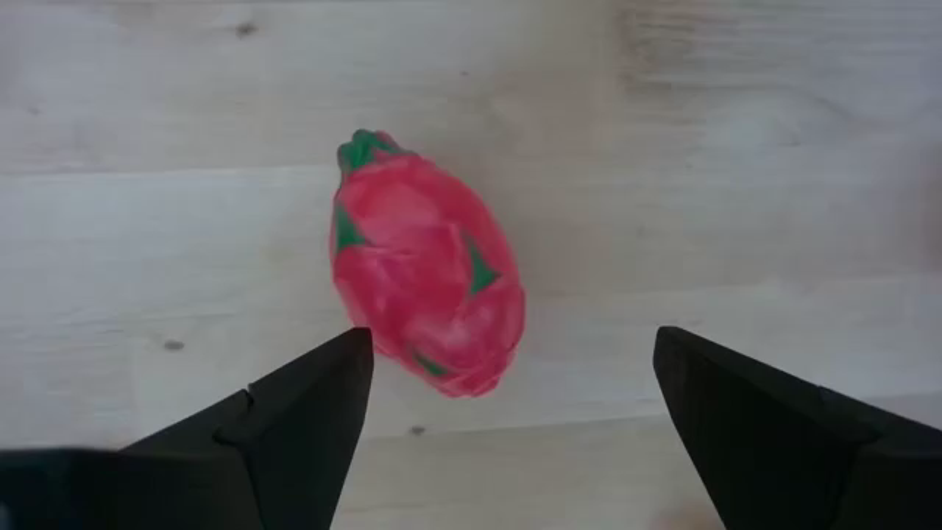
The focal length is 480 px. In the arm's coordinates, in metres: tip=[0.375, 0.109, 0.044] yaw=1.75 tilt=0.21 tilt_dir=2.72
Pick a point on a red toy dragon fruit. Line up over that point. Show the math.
Red toy dragon fruit: pixel (429, 284)
Spot straight below the gripper: (513, 343)
Error right in the image ≈ -0.020 m
Error up in the image ≈ 0.015 m
Image right, in the arm's axes = (cos(yaw), sin(yaw)) = (cos(1.75), sin(1.75)) = (-0.178, 0.984)
Image up, in the arm's axes = (-sin(yaw), cos(yaw)) = (-0.984, -0.178)
Move = error right × image right + error up × image up = -0.020 × (-0.178, 0.984) + 0.015 × (-0.984, -0.178) = (-0.011, -0.022) m
Target = tip + move = (0.375, 0.109) + (-0.011, -0.022) = (0.364, 0.087) m
Length of the move = √((-0.011)² + (-0.022)²) = 0.025 m
Lined up before moving (within 0.02 m)? 0.025 ≥ 0.02, so no
